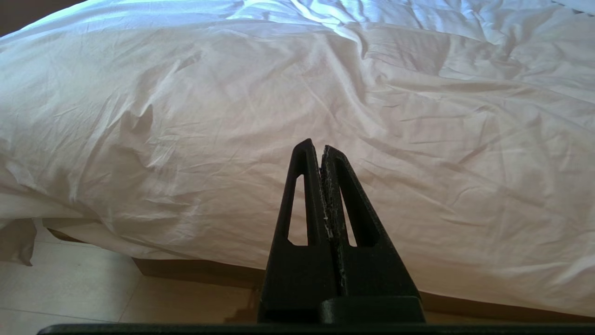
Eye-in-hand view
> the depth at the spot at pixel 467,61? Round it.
54 centimeters
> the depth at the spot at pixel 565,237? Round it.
39 centimeters
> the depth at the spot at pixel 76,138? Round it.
42 centimeters
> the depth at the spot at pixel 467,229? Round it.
38 centimeters
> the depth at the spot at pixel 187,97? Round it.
42 centimeters
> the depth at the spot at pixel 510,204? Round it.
38 centimeters
